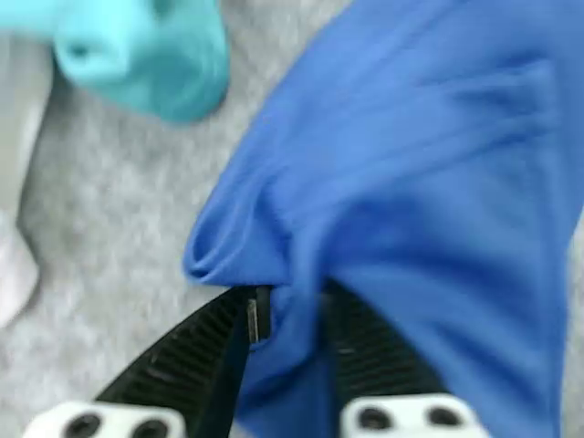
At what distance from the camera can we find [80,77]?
0.253 feet

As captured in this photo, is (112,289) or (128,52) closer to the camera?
(128,52)

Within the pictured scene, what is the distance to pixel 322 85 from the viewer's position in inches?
4.23

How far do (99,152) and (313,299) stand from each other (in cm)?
7.0

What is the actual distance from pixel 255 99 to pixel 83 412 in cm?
8.0

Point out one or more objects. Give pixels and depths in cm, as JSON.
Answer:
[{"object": "teal cloth", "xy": [147, 50], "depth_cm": 7.3}, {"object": "blue shirt", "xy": [411, 182], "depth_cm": 11.0}]

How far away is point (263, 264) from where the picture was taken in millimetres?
113

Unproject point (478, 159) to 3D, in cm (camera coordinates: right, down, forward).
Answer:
(5.2, -1.5, 11.1)

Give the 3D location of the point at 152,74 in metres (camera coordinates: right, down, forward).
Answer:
(-0.025, -0.027, 0.080)

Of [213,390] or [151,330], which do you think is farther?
[151,330]

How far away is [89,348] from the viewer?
4.90 inches

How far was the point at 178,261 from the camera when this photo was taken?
12.0 cm

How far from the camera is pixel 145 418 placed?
0.07 meters

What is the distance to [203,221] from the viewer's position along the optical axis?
112 millimetres

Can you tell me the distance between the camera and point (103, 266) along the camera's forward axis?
119mm

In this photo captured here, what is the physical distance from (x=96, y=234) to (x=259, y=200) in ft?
0.15

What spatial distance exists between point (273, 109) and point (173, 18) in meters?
0.04

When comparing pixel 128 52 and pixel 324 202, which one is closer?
pixel 128 52
